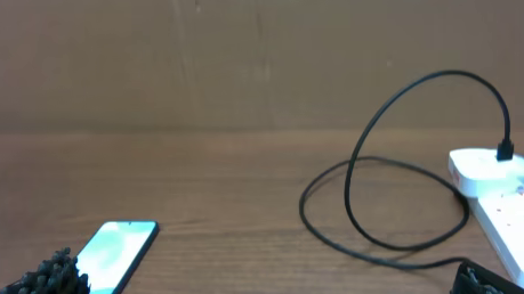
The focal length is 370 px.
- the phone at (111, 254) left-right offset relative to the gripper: Left: 18.0 cm.
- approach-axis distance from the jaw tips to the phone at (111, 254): 24.5 cm.
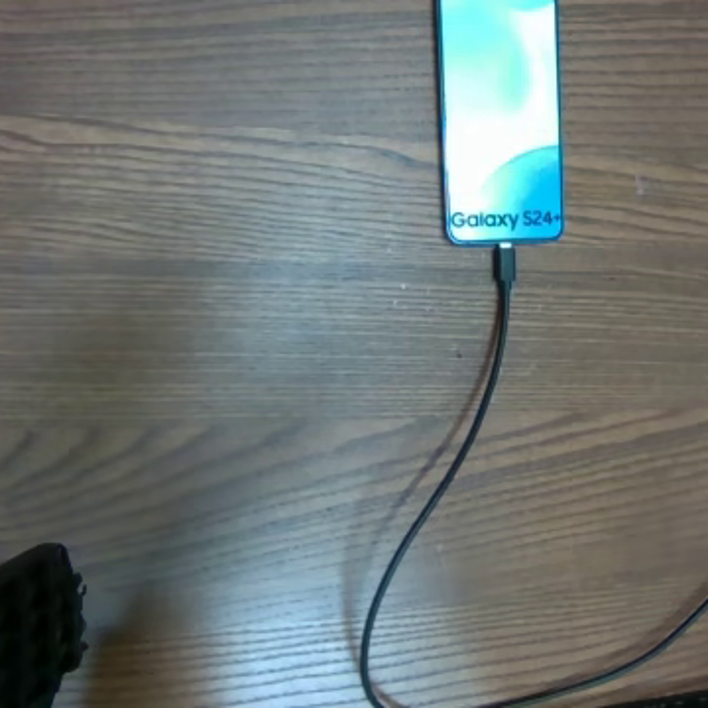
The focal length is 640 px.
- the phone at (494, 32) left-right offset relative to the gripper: Right: 6.4 cm.
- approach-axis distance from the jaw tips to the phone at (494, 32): 34.6 cm.
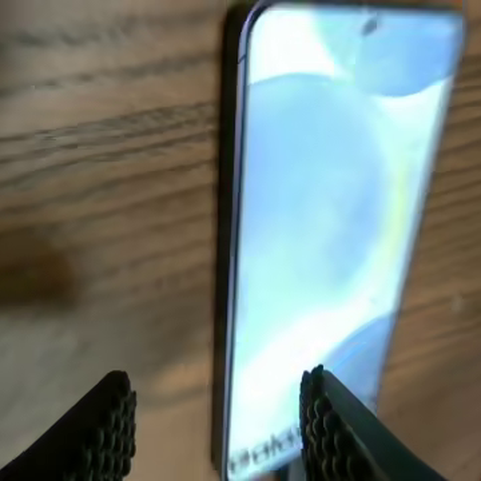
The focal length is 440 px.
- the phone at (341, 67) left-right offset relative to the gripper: Right: 3.4 cm.
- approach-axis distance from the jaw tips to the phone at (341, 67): 4.5 cm.
